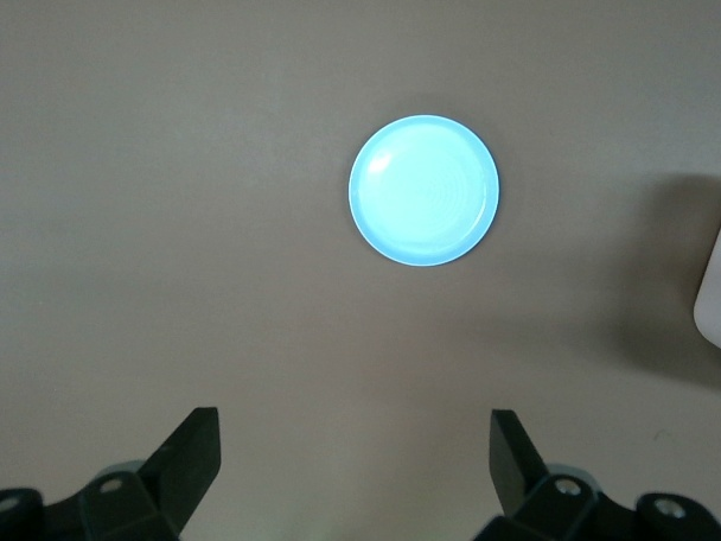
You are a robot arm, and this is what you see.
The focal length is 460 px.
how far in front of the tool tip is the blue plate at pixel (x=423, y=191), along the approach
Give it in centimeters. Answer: The blue plate at pixel (x=423, y=191): 42.9 centimeters.
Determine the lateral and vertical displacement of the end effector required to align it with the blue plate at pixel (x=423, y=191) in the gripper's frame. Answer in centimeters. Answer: Move 6.1 centimeters right and 11.3 centimeters up.
